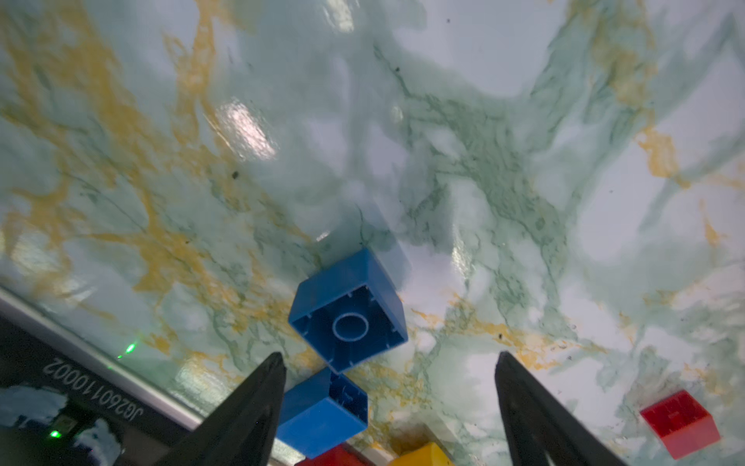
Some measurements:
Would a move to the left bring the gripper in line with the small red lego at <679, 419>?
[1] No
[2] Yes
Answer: 1
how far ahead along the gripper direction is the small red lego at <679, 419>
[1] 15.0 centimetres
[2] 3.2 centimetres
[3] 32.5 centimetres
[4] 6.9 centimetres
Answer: 2
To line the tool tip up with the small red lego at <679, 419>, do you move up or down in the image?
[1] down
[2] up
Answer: 1
